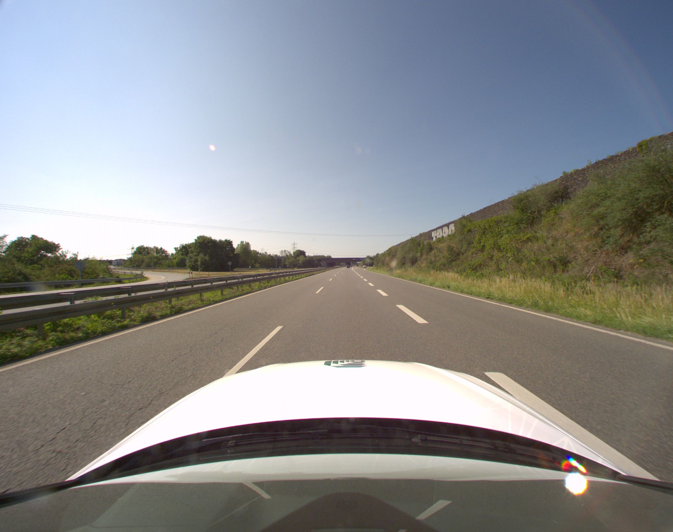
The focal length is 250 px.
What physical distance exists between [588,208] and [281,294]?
15.2m

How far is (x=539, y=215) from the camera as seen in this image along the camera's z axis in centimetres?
1711

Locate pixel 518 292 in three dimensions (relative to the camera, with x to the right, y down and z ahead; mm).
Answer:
(7064, 1083, 10008)

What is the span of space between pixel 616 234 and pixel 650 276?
3051mm

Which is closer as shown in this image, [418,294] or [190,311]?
[190,311]

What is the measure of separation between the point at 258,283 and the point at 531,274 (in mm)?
18490

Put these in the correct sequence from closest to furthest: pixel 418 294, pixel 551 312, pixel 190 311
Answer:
pixel 551 312 < pixel 190 311 < pixel 418 294

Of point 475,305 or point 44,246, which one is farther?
point 44,246

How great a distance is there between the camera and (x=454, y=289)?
569 inches

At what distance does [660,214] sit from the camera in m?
9.56

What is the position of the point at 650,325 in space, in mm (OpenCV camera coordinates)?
(6506, 1271, 5298)

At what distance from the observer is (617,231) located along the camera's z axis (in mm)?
11221

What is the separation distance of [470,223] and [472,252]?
4.34 metres

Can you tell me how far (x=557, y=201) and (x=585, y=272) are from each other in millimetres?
9253

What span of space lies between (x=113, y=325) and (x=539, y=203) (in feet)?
75.4

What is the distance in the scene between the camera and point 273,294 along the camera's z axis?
13291 mm

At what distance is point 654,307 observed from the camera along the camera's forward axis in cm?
617

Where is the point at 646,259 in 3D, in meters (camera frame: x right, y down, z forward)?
(11.10, -0.18, 9.16)

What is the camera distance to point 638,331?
5.40 m

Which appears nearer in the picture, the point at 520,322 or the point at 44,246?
the point at 520,322

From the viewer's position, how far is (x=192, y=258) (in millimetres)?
72171

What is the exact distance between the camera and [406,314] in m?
7.47

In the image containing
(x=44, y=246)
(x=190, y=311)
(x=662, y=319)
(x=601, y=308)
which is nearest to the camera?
(x=662, y=319)
